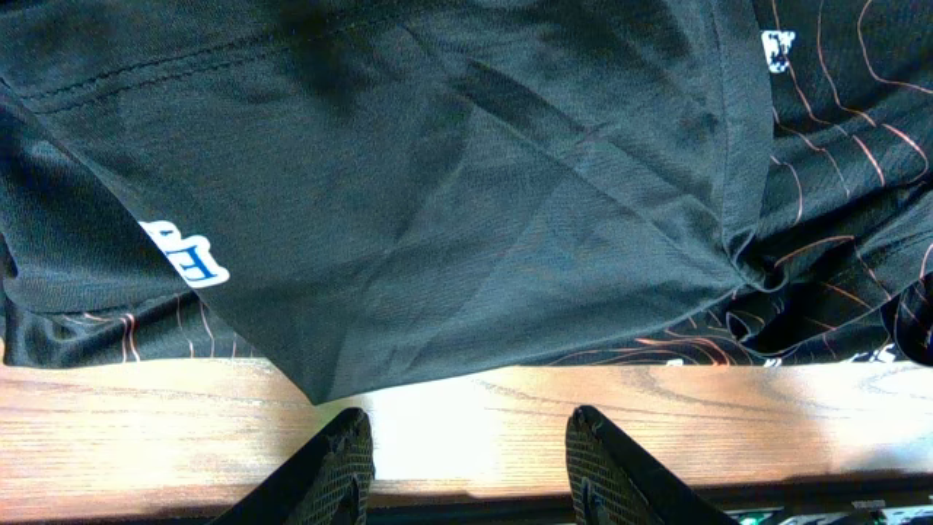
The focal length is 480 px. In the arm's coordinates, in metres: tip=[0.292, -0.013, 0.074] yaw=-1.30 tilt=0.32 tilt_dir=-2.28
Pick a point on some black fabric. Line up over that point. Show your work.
Black fabric: pixel (500, 183)
Spot straight below the gripper: (427, 226)
Offset right in the image: about 0.023 m
Offset up in the image: about 0.011 m
Image right, in the arm's axes = (cos(yaw), sin(yaw)) = (cos(-1.30), sin(-1.30)) = (0.267, -0.964)
Image up, in the arm's axes = (-sin(yaw), cos(yaw)) = (0.964, 0.267)
Move = offset right * image right + offset up * image up = 0.023 * (0.267, -0.964) + 0.011 * (0.964, 0.267) = (0.017, -0.019) m
Target = tip + move = (0.292, -0.013) + (0.017, -0.019) = (0.309, -0.032) m
Distance to move = sqrt(0.017^2 + (-0.019)^2) = 0.025 m
Lined up before moving (within 0.02 m)? 0.025 >= 0.02, so no
